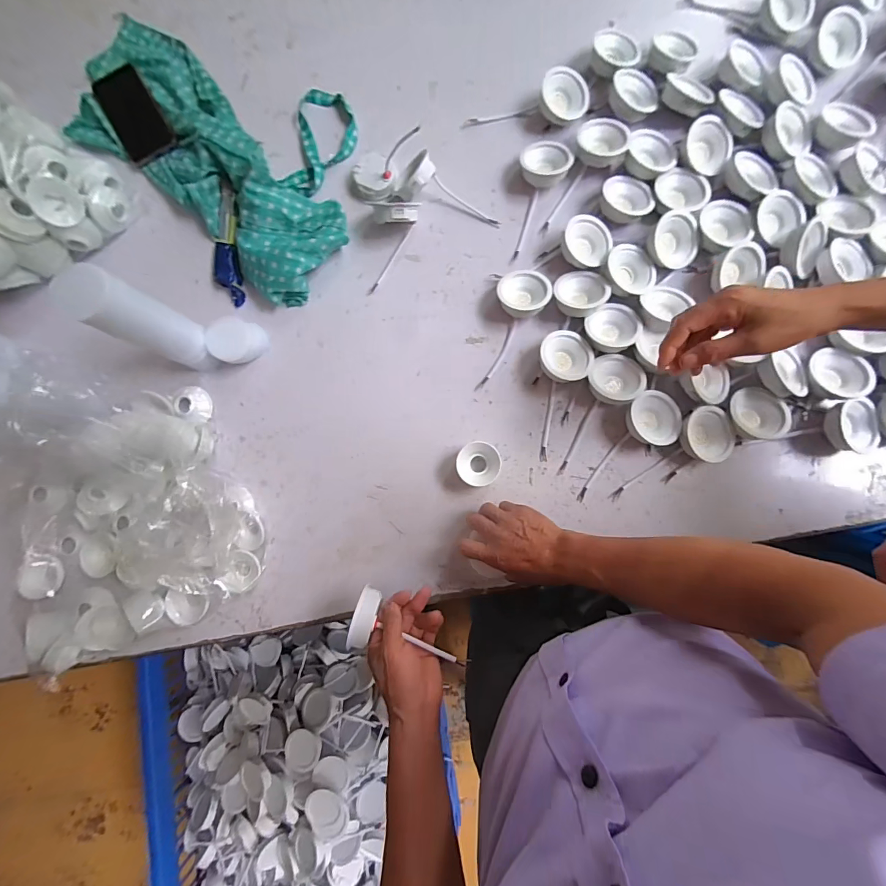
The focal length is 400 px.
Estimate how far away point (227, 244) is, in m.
0.584
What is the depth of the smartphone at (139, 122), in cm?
61.8
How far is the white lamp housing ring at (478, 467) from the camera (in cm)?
53.7
